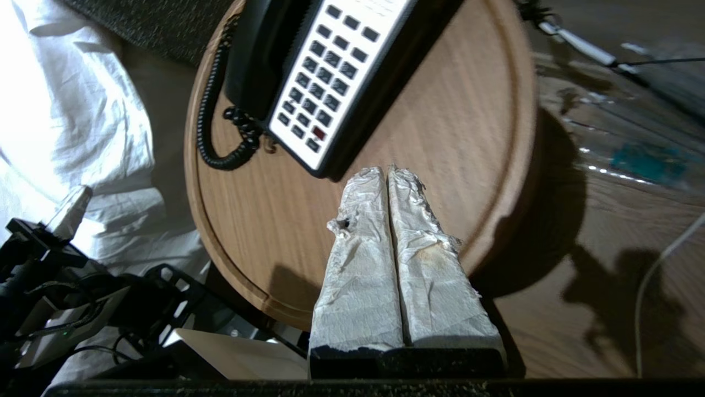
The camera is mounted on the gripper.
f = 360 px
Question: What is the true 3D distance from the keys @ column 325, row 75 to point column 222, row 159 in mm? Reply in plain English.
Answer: 184 millimetres

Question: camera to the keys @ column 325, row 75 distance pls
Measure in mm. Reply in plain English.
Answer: 307 millimetres or so.

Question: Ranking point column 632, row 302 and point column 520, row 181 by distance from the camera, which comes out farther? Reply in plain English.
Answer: Point column 632, row 302, by depth.

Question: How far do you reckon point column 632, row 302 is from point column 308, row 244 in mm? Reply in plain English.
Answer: My estimate is 742 millimetres.

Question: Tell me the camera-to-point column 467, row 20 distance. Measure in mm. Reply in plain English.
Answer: About 281 millimetres.

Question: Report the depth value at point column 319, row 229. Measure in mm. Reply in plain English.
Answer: Close to 360 millimetres.

